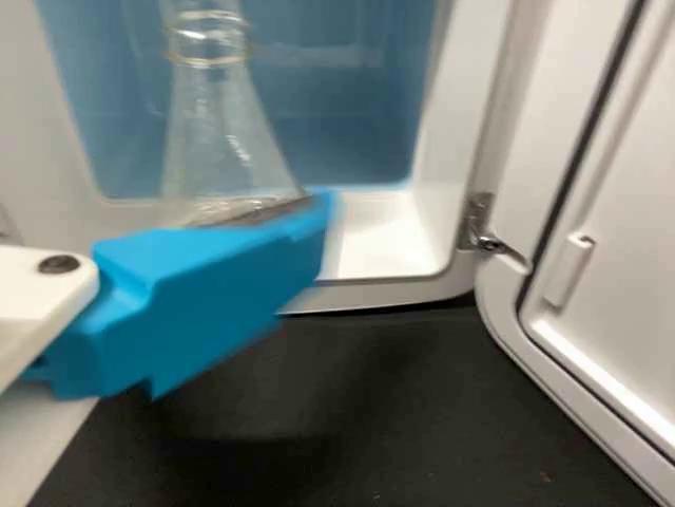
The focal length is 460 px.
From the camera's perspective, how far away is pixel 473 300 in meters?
0.28

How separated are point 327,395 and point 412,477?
55 millimetres

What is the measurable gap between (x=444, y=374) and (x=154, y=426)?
0.14m

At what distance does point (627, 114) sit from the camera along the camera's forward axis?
17.4cm

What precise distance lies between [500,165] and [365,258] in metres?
0.09

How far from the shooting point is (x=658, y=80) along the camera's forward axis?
16.2cm

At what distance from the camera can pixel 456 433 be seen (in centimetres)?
21.2

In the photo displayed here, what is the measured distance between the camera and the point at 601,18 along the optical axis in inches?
6.63

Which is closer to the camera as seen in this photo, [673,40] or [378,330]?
[673,40]

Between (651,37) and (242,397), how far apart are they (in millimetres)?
225

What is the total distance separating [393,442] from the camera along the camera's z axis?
21.0 cm

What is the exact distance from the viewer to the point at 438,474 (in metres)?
0.20

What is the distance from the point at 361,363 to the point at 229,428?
7.2 cm

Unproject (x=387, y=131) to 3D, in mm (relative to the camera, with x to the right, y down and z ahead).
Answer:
(38, -94, 356)

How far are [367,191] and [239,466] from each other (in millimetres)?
185

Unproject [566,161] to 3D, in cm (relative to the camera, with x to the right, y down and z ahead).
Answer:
(9.8, -3.9, 19.9)

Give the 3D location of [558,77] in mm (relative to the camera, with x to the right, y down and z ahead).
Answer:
(91, -72, 191)

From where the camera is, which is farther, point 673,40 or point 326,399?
point 326,399

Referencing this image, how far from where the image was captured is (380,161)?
1.095ft

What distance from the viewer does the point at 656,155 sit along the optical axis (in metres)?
0.17

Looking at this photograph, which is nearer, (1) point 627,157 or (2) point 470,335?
(1) point 627,157
